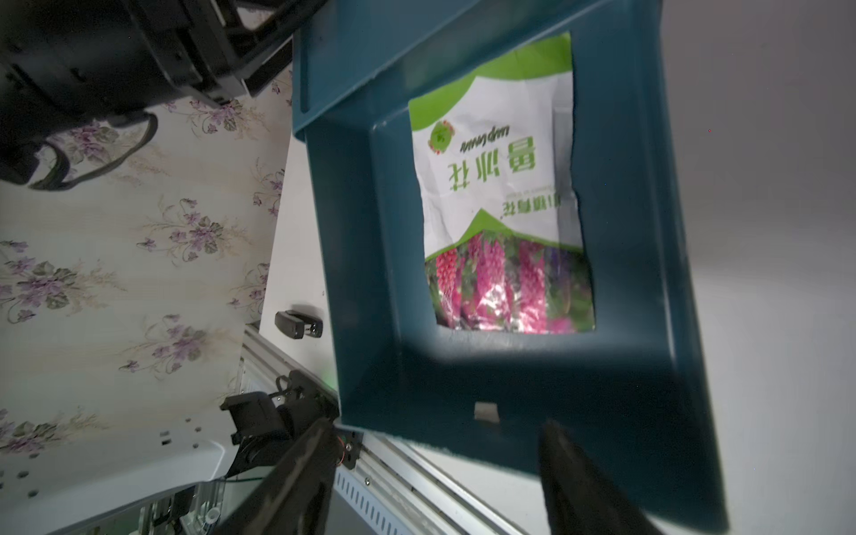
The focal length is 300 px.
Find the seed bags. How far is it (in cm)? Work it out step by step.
Pixel: (500, 208)
Edge pixels: (421, 195), (571, 182)
Apparent size = √((571 - 421)² + (195 - 182)²) = 151 px
True size ≈ 9.5 cm
Depth = focal length · true size / apparent size = 300 · 9.5 / 151 = 18.9 cm
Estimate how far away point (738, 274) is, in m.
0.225
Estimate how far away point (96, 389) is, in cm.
51.3
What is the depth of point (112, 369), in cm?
52.3
